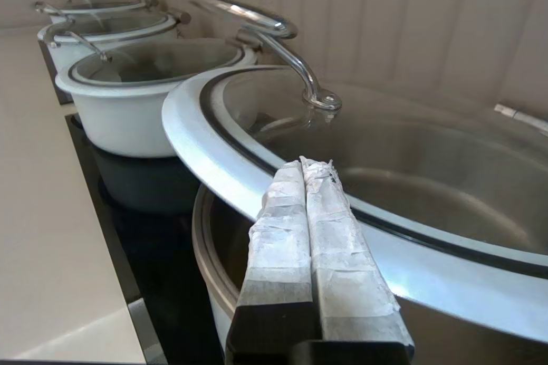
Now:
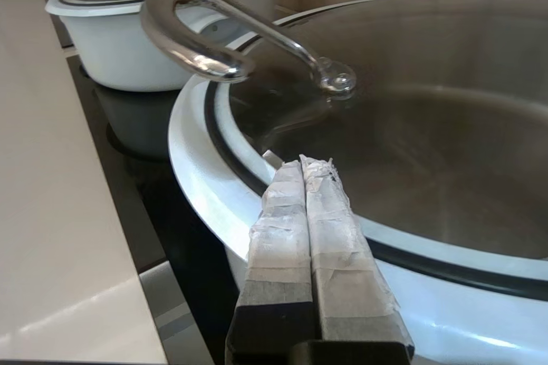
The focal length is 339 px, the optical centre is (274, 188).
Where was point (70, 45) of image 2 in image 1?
[69, 104]
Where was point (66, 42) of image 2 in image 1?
[64, 100]
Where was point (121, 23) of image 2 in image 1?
[127, 103]
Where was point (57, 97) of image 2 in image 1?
[58, 158]
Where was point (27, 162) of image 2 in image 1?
[31, 222]
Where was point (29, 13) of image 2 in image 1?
[28, 68]
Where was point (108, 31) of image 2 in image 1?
[115, 108]
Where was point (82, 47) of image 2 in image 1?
[87, 117]
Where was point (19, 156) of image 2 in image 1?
[23, 215]
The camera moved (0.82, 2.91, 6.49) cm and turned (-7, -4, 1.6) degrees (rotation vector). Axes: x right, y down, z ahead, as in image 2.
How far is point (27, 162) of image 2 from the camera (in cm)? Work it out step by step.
Same point in image 1: (31, 222)
Lens distortion: small
Without the rotation = (31, 222) rotated by (7, 4, -1.6) degrees = (67, 186)
Disparity in x = 67 - 27 = 40 px
Pixels from centre = 67 - 274 = -207 px
Depth = (focal length * move right - pixels from centre * move ahead) / disparity = (339 * 0.82 - (-207) * 6.49) / 40 = (277.98 - (-1343.43)) / 40 = 1621.41 / 40 = 40.5 cm
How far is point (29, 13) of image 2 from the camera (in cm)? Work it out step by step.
Same point in image 1: (28, 68)
Lens distortion: small
Without the rotation = (28, 68) rotated by (7, 4, -1.6) degrees = (48, 33)
Disparity in y = 33 - 13 = 20 px
Pixels from centre = 33 - 188 = -155 px
Depth = (focal length * move down - pixels from centre * move ahead) / disparity = (339 * 2.91 - (-155) * 6.49) / 20 = (986.49 - (-1005.95)) / 20 = 1992.44 / 20 = 99.6 cm
